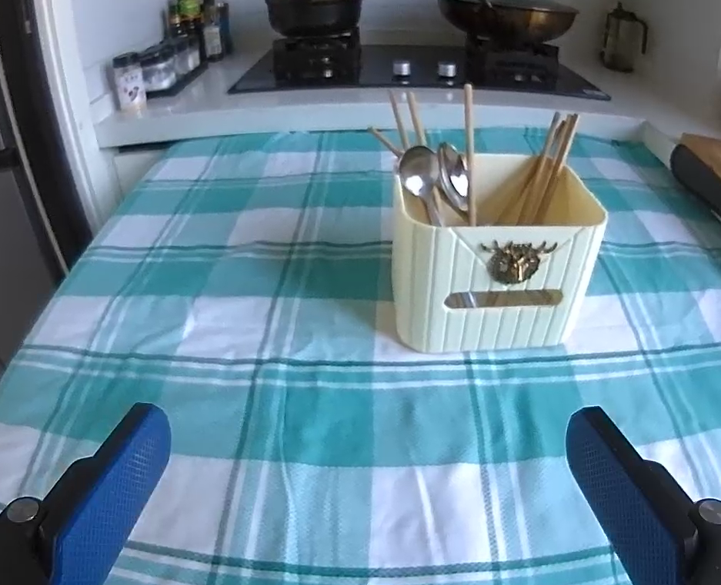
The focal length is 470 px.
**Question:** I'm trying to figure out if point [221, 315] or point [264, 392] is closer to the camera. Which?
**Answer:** Point [264, 392], it seems.

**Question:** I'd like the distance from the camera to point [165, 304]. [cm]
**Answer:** I'd estimate 44.4 centimetres.

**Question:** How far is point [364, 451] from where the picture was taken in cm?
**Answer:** The depth is 32.0 centimetres.

